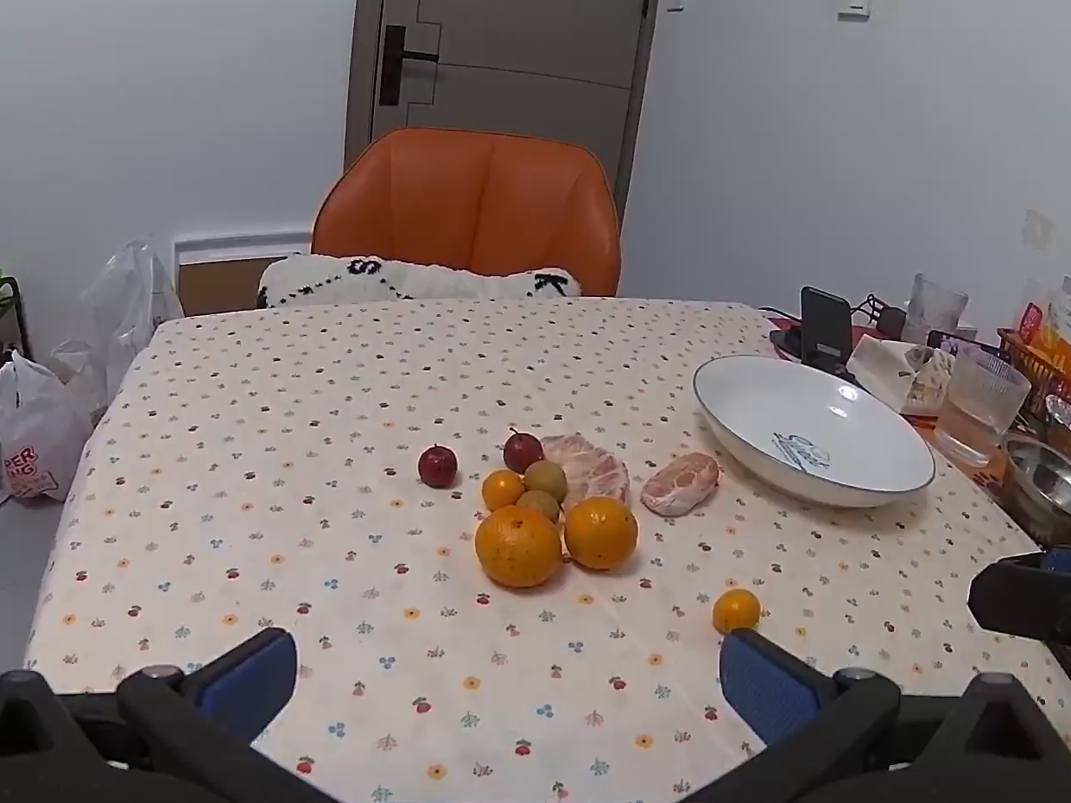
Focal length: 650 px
Of the steel bowl located at (1037, 490) and the small orange citrus located at (515, 545), which is a longer way from the camera?
the steel bowl
Which is nearer in depth, the rack located at (1, 307) or the white bowl located at (802, 428)?
the white bowl
Does the small orange citrus located at (515, 545) stretch wider than 3 inches? Return a boolean.
false
